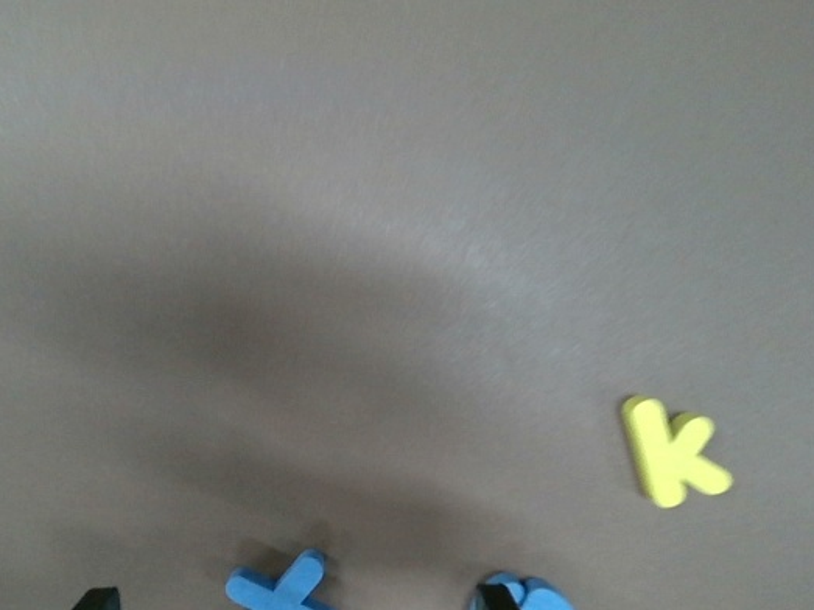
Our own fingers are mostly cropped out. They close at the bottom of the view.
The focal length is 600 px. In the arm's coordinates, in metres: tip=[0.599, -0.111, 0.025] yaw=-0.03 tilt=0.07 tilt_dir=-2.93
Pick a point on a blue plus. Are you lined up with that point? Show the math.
Blue plus: at (279, 602)
Spot straight below the gripper: (307, 562)
Error right in the picture ≈ -0.010 m
Error up in the picture ≈ -0.013 m
Picture right, in the arm's axes = (cos(yaw), sin(yaw)) = (cos(-0.03), sin(-0.03)) = (1.000, -0.030)
Picture up, in the arm's axes = (-sin(yaw), cos(yaw)) = (0.030, 1.000)
Move = error right × picture right + error up × picture up = -0.010 × (1.000, -0.030) + (-0.013) × (0.030, 1.000) = (-0.010, -0.013) m
New position = tip + move = (0.599, -0.111) + (-0.010, -0.013) = (0.589, -0.124) m
Length of the move = √((-0.010)² + (-0.013)²) = 0.016 m
Lined up (within 0.02 m)? 0.016 < 0.02, so yes
